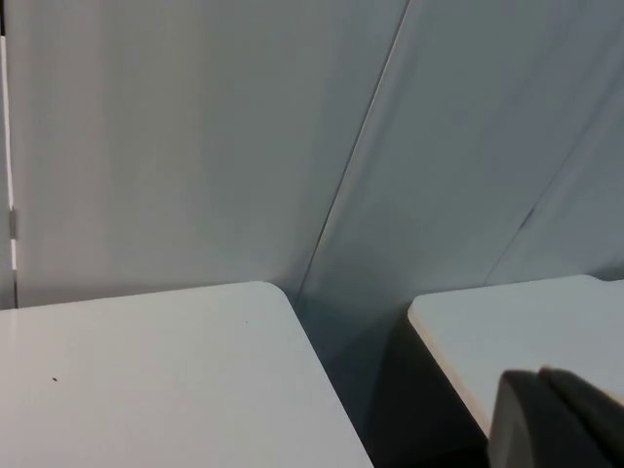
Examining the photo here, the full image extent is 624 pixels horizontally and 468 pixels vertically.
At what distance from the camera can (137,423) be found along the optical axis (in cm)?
68.0

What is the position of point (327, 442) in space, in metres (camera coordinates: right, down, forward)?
(0.020, 0.233, 0.727)

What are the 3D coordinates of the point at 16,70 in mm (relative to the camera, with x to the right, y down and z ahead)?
(-280, -172, 570)

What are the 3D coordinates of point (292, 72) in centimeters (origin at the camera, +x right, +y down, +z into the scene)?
(-2.1, -19.9, 66.5)

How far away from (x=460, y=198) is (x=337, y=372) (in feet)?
1.413

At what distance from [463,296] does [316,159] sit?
422mm

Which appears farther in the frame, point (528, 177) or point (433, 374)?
point (433, 374)

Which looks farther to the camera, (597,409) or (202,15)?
(202,15)

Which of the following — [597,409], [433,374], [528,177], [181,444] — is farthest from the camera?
[433,374]

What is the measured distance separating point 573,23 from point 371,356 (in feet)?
2.154

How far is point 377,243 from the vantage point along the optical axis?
0.916 m

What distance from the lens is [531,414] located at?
3.90 inches

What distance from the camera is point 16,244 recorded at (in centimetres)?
70.7

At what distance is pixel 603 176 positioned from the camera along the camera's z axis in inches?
38.47

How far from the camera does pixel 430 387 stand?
1.288 m

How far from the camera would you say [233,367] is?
774 millimetres

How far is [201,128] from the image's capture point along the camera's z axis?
26.73 inches

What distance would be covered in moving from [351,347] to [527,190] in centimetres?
41.1

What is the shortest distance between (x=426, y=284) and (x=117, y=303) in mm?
512

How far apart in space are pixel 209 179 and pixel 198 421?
29.1cm

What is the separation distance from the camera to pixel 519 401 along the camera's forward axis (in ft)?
0.347

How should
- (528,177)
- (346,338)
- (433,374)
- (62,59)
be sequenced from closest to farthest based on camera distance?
(62,59) → (528,177) → (346,338) → (433,374)

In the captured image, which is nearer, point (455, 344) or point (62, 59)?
point (62, 59)
